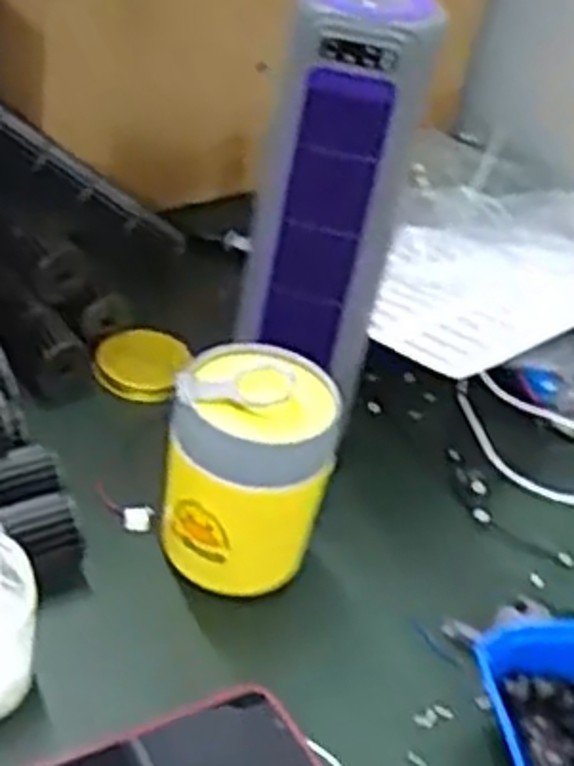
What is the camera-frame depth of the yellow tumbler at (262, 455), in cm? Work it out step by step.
Opposite edges: (247, 343), (247, 598)
Real size across the view ≈ 15.4 cm
Size in the image = 598 − 343 = 255 px
Focal length ≈ 1130 px
Depth = focal length × real size / size in the image = 1130 × 15.4 / 255 = 68.2 cm
